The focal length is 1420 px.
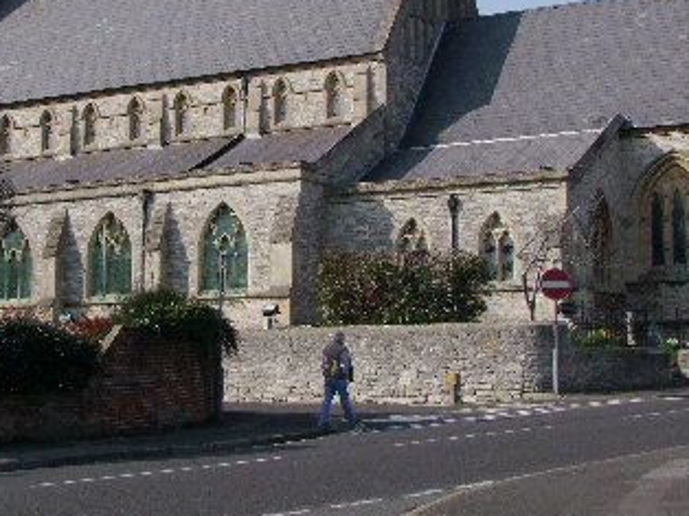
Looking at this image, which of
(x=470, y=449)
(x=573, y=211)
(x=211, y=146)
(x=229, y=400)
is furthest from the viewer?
(x=211, y=146)

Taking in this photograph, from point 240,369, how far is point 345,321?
462 centimetres

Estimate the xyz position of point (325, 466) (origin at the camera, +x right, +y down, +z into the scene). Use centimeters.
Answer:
(-24, 256, 1776)

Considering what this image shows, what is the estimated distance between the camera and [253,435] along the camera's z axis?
22.8 metres

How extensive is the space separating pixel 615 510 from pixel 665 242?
3109 cm

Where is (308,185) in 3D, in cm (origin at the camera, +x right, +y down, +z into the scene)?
(-106, -212, 4166)

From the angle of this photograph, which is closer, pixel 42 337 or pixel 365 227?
pixel 42 337

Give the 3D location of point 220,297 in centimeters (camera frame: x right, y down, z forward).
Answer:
(-360, 114, 4132)

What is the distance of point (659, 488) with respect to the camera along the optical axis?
14.2m

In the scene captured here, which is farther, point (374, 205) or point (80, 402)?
point (374, 205)

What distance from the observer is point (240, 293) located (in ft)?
140

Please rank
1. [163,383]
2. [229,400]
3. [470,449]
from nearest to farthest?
[470,449], [163,383], [229,400]

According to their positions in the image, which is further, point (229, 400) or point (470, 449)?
point (229, 400)

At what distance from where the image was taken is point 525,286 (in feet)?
126

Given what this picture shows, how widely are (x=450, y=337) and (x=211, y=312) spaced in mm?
6946

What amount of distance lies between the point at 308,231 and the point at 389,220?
2429mm

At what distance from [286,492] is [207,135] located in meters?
33.8

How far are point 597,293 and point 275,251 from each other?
9255 millimetres

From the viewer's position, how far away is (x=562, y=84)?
4495 cm

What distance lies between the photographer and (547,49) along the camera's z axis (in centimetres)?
4679

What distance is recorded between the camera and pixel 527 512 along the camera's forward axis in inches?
501

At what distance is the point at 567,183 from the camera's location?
3912 centimetres

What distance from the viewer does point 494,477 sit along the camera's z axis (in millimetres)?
16561
